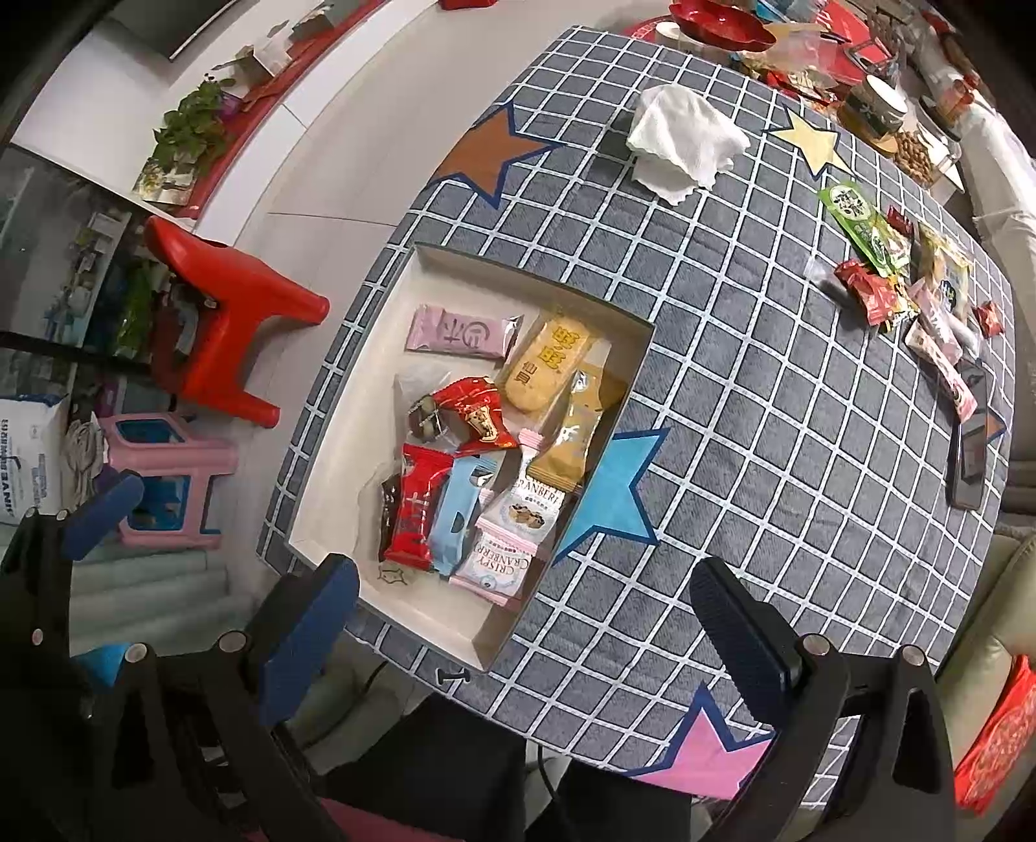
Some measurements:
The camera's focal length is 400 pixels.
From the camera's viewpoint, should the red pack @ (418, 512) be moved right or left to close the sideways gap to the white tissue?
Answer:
right
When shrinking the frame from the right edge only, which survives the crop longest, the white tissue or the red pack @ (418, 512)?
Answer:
the red pack
